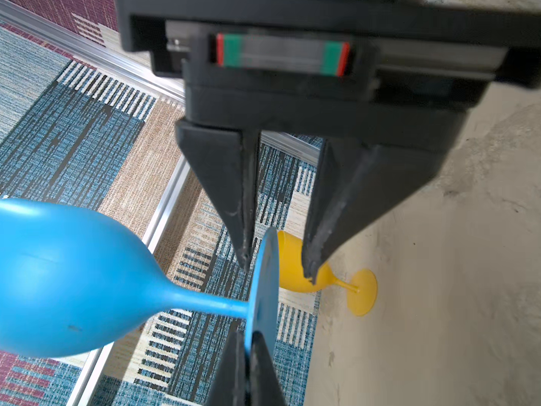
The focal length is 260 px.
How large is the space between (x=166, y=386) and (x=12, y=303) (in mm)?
458

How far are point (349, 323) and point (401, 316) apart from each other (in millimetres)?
109

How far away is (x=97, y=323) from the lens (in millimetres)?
112

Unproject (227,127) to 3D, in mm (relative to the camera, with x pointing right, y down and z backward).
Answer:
(-12, -18, -65)

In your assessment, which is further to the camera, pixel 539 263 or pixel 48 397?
pixel 48 397

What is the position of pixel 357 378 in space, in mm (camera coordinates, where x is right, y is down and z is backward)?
(125, 243, -396)

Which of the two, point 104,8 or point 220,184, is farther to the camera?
point 104,8

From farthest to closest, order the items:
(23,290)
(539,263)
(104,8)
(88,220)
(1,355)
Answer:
(104,8) → (1,355) → (539,263) → (88,220) → (23,290)

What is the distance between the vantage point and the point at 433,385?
299 mm

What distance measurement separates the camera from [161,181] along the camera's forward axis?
0.555 m

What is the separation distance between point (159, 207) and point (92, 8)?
40.4cm

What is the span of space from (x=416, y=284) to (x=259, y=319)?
335mm

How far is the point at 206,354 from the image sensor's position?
49.7 cm

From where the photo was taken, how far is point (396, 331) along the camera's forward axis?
36.6cm

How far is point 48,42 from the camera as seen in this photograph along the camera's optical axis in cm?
53.9

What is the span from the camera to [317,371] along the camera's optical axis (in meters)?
0.489

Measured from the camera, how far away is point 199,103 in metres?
0.061

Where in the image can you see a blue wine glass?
(32, 275)

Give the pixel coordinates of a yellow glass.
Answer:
(363, 291)
